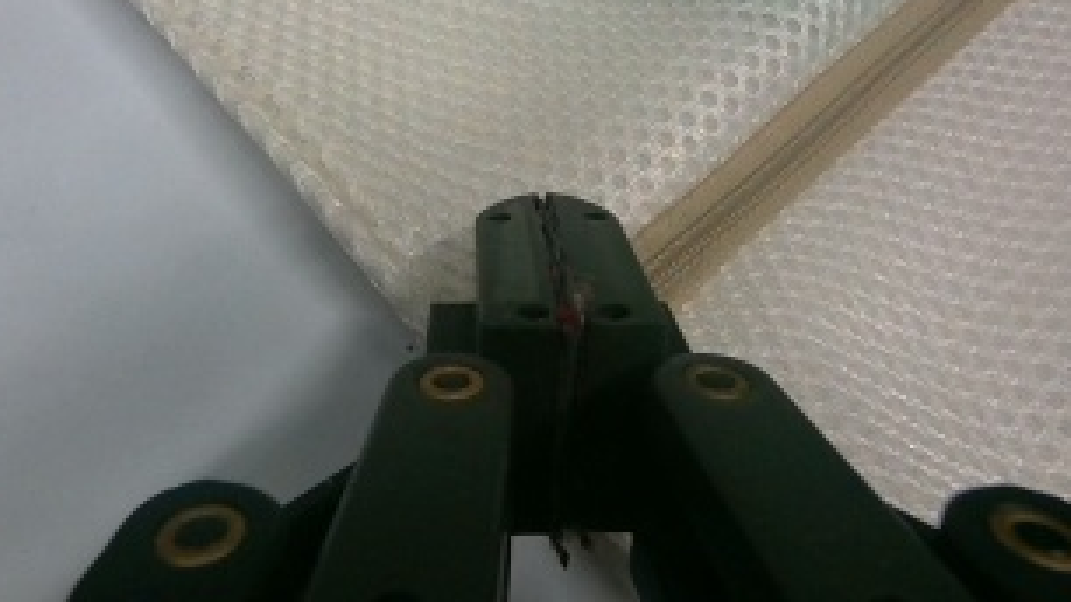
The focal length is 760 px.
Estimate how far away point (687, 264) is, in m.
0.105
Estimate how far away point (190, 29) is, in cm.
12.6
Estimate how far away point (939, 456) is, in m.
0.099
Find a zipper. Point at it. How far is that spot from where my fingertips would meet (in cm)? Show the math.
Where the fingertips would meet: pixel (534, 289), depth ≈ 11.4 cm
Zipper: pixel (883, 64), depth ≈ 13.6 cm
Forward = object depth − fingertip depth = 13.6 − 11.4 = 2.2 cm
Right of the fingertips ≈ 6.5 cm
Down from the fingertips ≈ -3.9 cm
Straight-line distance = √(forward² + right² + down²) = √(2.2² + 6.5² + (-3.9)²) = 7.9 cm
